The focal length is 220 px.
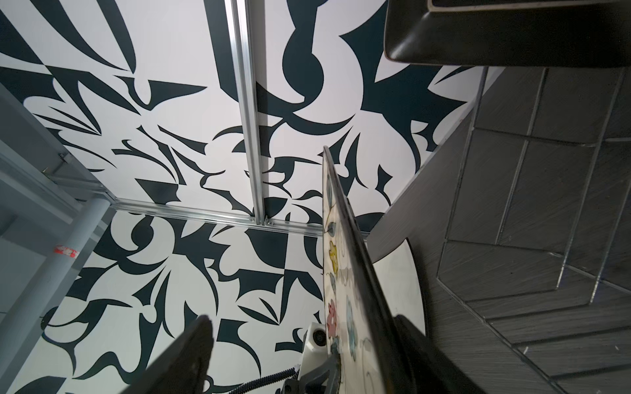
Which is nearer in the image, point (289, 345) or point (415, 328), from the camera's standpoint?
point (415, 328)

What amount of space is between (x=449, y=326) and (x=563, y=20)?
15.45 inches

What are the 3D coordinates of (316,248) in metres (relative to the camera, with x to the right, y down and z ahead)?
(0.056, 0.171, 0.825)

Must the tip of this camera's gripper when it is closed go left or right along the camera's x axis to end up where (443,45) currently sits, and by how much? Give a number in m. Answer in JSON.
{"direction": "right", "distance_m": 0.134}

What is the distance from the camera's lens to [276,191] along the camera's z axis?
697 millimetres

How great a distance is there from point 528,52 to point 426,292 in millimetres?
388

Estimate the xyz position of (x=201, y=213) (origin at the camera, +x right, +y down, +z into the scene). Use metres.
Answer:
(-0.367, 0.049, 0.818)

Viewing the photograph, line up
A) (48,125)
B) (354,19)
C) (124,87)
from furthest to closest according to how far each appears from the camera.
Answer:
1. (48,125)
2. (124,87)
3. (354,19)

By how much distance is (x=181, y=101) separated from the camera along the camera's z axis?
46.8 centimetres

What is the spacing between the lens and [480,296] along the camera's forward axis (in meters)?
0.323

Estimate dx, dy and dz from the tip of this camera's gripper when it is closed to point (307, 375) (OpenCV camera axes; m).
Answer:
(0.008, 0.129, 0.147)

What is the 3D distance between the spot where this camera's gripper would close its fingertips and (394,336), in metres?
0.039

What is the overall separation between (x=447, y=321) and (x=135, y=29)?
700mm

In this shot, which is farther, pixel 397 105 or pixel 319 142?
pixel 319 142

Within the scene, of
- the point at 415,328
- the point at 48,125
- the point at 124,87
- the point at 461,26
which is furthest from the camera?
the point at 48,125

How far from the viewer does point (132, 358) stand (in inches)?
23.53

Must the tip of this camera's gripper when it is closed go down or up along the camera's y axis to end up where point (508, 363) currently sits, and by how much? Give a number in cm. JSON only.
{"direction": "down", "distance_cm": 14.0}

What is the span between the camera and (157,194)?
2.504ft

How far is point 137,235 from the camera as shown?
77.2cm

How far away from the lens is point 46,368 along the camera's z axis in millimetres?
567

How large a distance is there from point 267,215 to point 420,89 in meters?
0.587

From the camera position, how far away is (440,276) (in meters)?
0.408

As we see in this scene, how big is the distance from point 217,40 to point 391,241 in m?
0.590

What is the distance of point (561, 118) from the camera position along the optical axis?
251 millimetres

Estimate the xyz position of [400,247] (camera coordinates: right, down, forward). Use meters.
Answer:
(0.236, 0.107, 0.526)

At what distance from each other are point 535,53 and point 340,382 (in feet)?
1.027
